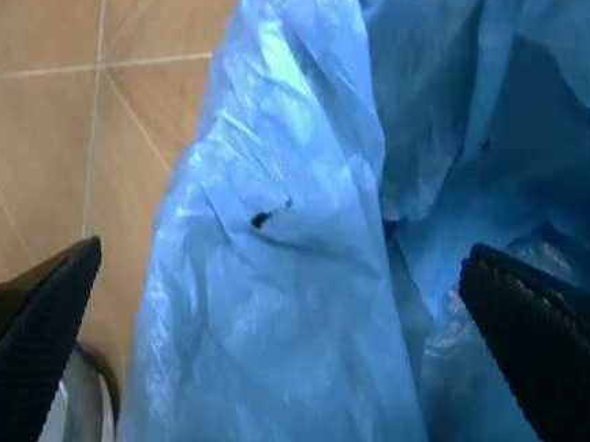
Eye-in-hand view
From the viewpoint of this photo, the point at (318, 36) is 4 inches away.
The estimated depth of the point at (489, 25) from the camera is 5 inches.
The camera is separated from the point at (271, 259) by 5 inches.
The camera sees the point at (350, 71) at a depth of 5 inches.
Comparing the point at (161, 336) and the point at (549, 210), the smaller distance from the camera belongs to the point at (161, 336).
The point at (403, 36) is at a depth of 5 inches.
